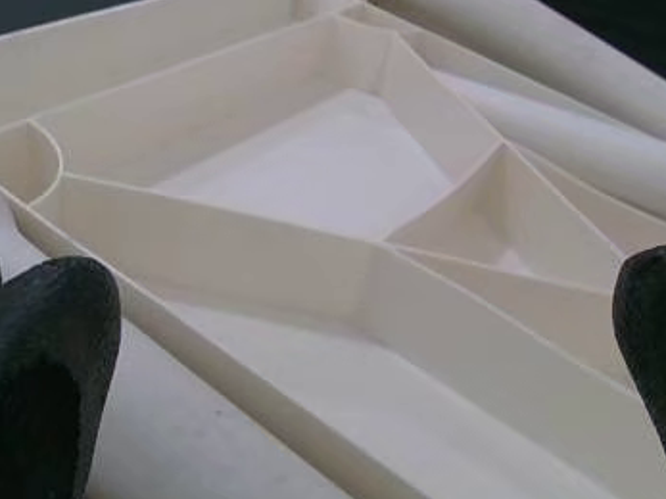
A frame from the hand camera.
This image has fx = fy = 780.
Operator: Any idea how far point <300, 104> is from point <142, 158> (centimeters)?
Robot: 9.3
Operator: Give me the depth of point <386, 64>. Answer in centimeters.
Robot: 35.9
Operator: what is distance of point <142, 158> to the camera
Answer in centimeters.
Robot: 26.9
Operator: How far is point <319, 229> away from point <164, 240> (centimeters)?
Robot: 4.3
